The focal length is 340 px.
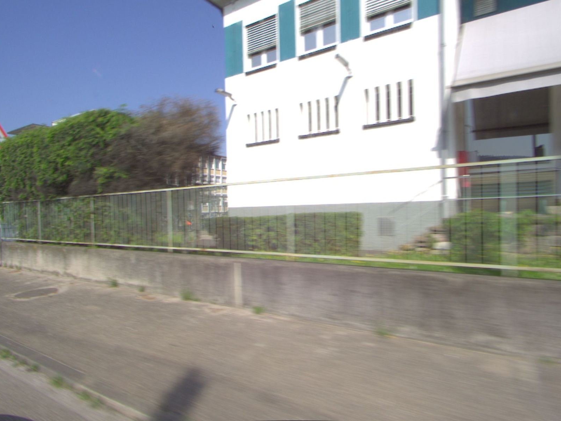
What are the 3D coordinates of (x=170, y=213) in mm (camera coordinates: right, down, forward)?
(-1889, 55, 6010)

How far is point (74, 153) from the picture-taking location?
7300 mm

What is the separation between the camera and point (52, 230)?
28.1ft

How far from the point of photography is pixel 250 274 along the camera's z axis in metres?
4.82

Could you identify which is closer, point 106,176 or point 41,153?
point 106,176

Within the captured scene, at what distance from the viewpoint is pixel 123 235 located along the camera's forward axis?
23.0 feet

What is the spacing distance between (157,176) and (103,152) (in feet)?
5.00

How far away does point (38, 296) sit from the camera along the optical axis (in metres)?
6.40

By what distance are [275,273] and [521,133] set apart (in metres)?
18.5

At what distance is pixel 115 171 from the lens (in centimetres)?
695

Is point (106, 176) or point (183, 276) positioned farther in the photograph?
point (106, 176)

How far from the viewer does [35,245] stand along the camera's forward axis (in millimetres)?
8921

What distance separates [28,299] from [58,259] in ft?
6.68

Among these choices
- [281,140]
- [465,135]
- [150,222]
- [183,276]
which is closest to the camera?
[183,276]

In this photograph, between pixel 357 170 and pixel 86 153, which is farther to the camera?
pixel 357 170

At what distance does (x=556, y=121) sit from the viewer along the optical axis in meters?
7.85

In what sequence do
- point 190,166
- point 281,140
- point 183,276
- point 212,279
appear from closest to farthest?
1. point 212,279
2. point 183,276
3. point 190,166
4. point 281,140

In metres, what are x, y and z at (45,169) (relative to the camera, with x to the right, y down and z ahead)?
(-5.26, -0.89, 7.95)

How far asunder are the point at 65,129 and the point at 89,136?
92 centimetres

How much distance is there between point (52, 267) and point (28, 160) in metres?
2.54

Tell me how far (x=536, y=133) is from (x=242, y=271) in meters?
18.7

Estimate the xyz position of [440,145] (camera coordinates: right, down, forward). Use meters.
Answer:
(3.76, -1.47, 7.97)

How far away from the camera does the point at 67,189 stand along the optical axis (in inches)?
315
